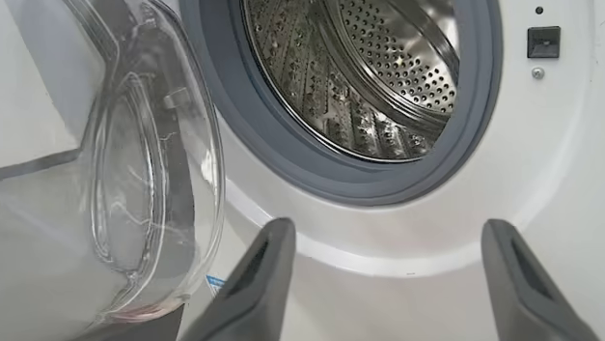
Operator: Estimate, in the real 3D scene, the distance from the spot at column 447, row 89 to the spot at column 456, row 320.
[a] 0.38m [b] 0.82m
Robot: [a]
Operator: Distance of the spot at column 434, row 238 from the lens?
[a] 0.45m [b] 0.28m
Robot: [a]
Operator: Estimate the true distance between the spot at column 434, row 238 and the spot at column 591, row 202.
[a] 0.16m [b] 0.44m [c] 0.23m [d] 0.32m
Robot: [a]
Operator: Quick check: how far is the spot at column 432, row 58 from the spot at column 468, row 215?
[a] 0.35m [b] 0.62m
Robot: [a]
